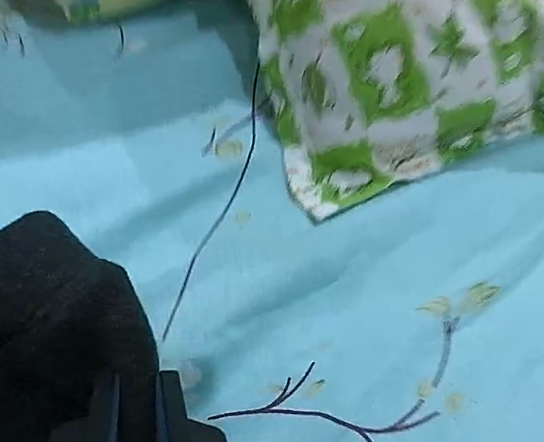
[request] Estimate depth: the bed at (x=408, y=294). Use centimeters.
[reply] Approx. 19 cm.
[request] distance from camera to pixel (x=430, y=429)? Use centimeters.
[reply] Approx. 16 cm.
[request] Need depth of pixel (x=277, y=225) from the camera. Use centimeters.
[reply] Approx. 22 cm.
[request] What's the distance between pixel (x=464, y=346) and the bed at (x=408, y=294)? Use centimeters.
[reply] Approx. 3 cm.
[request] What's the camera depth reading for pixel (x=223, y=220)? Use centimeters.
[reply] Approx. 22 cm.
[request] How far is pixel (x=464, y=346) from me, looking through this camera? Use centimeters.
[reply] Approx. 18 cm.
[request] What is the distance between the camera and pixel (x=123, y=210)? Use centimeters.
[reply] Approx. 23 cm.
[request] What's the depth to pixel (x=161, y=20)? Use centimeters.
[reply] Approx. 31 cm.
